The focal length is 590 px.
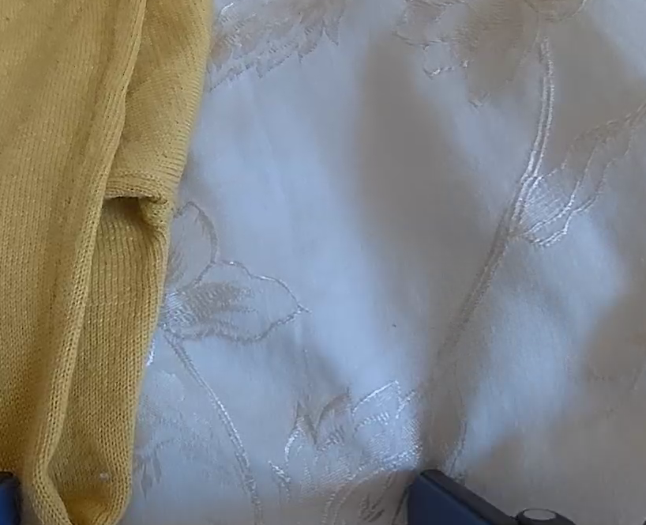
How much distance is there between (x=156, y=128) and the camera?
16.3 cm

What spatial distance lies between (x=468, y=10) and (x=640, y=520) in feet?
0.50

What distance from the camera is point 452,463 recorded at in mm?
126

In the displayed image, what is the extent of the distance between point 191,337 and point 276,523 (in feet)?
0.17

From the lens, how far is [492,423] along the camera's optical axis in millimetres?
127

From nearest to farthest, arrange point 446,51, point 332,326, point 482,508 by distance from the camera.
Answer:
point 482,508
point 332,326
point 446,51

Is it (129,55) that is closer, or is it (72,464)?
(72,464)

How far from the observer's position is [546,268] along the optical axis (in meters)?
0.14

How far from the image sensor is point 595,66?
0.491 ft

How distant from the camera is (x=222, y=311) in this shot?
0.15 meters

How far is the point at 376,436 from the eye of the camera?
0.13m

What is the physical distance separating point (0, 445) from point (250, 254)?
8.2cm

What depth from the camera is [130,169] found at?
0.15 meters

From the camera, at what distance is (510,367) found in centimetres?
13.3

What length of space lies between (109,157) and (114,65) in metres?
0.04

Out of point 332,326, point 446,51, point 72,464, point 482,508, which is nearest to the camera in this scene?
point 482,508

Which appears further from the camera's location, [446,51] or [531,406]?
[446,51]

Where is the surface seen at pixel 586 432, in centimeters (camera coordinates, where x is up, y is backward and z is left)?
(-3.6, -12.1, -6.1)

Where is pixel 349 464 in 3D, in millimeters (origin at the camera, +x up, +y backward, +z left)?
(-45, -127, -7)

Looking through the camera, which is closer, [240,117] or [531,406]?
[531,406]

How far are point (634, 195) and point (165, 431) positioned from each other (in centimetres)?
13.3

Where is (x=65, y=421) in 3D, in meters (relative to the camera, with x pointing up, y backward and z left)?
(-0.036, -0.122, 0.059)
